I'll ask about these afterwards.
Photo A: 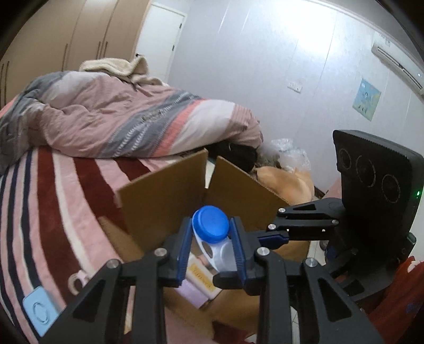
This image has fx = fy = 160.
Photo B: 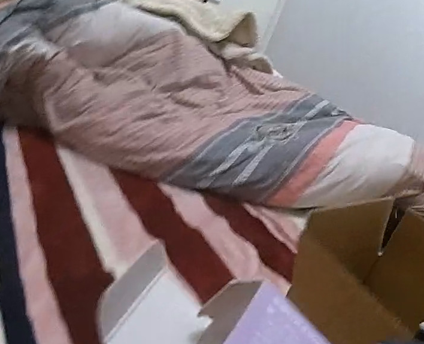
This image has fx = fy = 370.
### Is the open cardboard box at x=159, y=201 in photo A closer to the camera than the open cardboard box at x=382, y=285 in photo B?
yes

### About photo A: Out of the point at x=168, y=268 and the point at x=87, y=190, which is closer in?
the point at x=168, y=268

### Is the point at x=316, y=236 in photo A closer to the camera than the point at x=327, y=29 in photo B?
yes

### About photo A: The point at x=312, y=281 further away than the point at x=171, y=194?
no

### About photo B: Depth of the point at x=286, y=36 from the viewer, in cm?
297.8 centimetres

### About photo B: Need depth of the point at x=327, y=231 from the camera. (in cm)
30.4 centimetres

